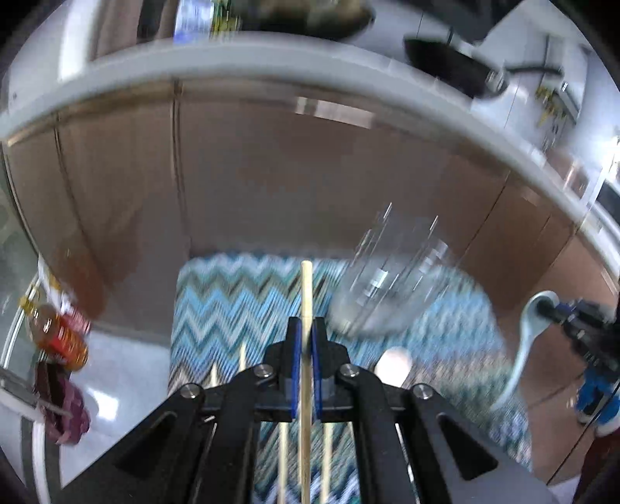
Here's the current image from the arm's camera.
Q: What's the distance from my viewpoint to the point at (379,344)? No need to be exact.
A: Roughly 33 centimeters.
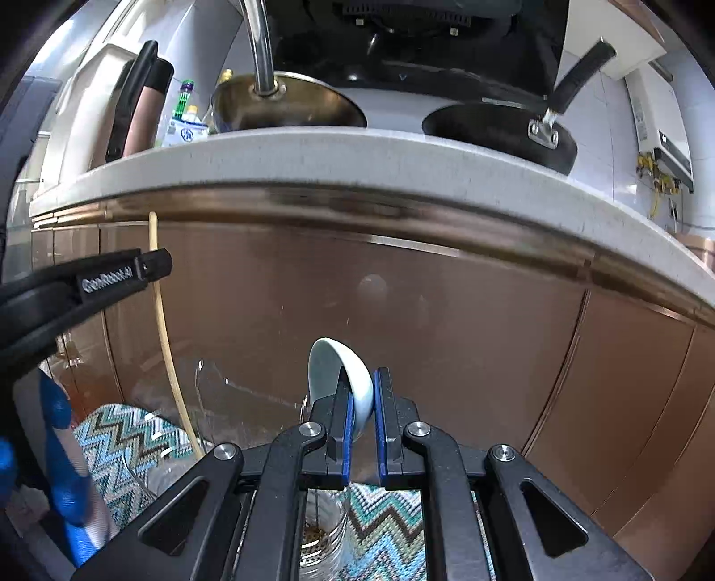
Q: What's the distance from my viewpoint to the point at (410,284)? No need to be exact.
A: Roughly 20 centimeters.
